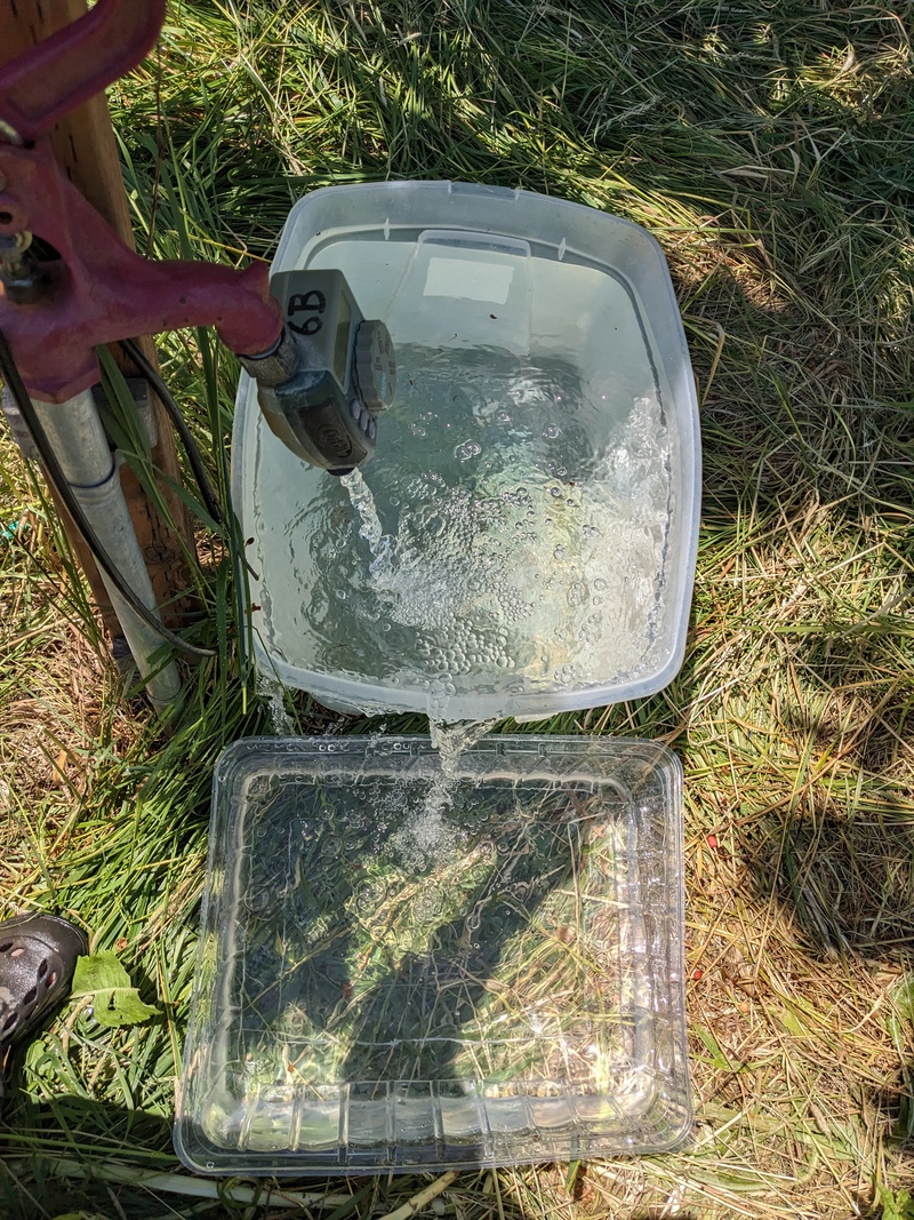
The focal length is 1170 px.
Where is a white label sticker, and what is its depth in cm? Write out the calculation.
Position in the image: (470, 279)
Endpoints: (425, 277), (510, 284)
Size in the image = √((510 − 425)² + (284 − 277)²) = 85 px
Real size ≈ 7.8 cm
Depth = focal length × real size / size in the image = 1170 × 7.8 / 85 = 107.4 cm
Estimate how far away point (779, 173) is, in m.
1.25
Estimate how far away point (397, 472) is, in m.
1.15
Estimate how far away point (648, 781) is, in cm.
107.0
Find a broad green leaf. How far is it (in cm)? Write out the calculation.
Position in the image: (109, 990)
Endpoints: (79, 958), (138, 1022)
Size in the image = √((138 − 79)² + (1022 − 958)²) = 87 px
Real size ≈ 7.1 cm
Depth = focal length × real size / size in the image = 1170 × 7.1 / 87 = 95.5 cm
